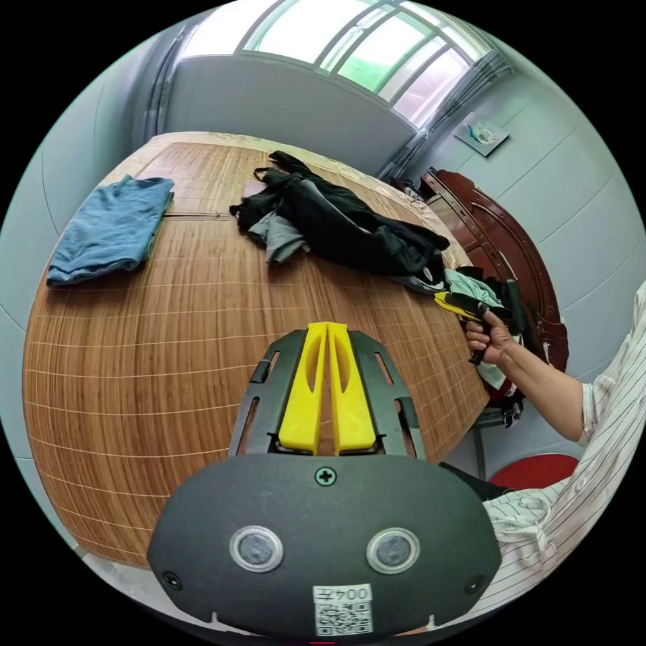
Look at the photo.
Roughly how far is the spot at pixel (x=234, y=482) from the spot at pixel (x=472, y=248) in the actual scene? Reply in plain English. -> I'd say 2031 millimeters.
In this picture, how far from the camera is the spot at pixel (x=326, y=431)? Reply in plain English. -> 345 millimeters, roughly.
Estimate the camera's range to the spot at pixel (x=406, y=182). Reply in plain English. -> The spot at pixel (x=406, y=182) sits about 1820 millimeters away.
How far back from the lens is the spot at pixel (x=234, y=482)? Reply in plain English. -> The spot at pixel (x=234, y=482) sits about 43 millimeters away.
Estimate depth: the spot at pixel (x=420, y=339). Reply in plain English. -> Roughly 627 millimeters.
Could you estimate how far the spot at pixel (x=183, y=262) is from the camera? Reply in plain English. -> Maybe 347 millimeters.
Find the depth of the spot at pixel (x=472, y=248). Reply in plain English. -> The spot at pixel (x=472, y=248) sits about 1326 millimeters away.
What depth would a depth sensor at the camera report for the spot at pixel (x=198, y=312)? Reply in plain English. -> About 330 millimeters.
